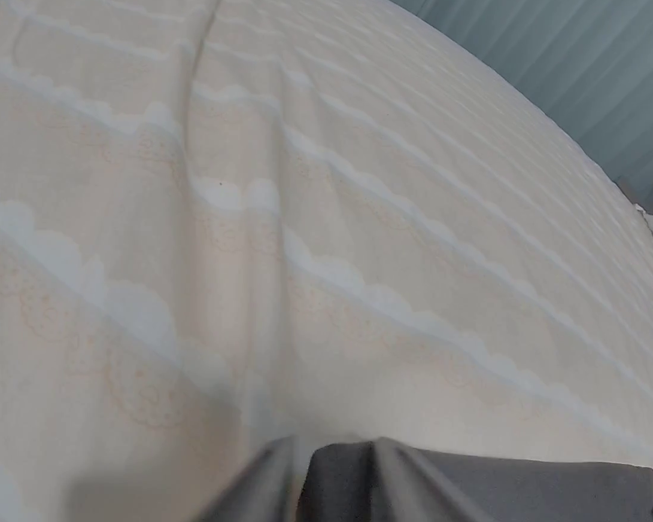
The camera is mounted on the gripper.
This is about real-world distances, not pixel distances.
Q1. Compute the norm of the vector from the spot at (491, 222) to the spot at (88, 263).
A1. 10.6 in

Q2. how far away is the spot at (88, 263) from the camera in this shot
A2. 3.8 in

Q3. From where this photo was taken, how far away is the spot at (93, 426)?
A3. 2.8 in

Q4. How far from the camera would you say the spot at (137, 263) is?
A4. 4.0 in

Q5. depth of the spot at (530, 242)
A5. 10.2 in

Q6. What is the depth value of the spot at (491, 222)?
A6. 9.5 in

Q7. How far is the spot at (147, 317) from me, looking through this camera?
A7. 3.7 in

